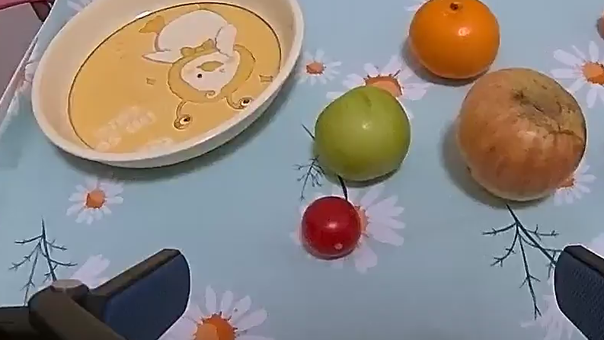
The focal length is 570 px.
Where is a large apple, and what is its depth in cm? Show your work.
Pixel: (360, 127)
Opposite edges: (317, 158), (405, 114)
Size in pixels = √((405 - 317)² + (158 - 114)²) = 98 px
Physical size ≈ 5.4 cm
Depth = focal length · physical size / size in pixels = 570 · 5.4 / 98 = 31.4 cm
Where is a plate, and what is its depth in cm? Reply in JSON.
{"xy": [165, 68], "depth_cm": 39.9}
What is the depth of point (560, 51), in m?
0.405
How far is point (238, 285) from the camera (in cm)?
29.3
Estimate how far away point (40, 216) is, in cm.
32.4
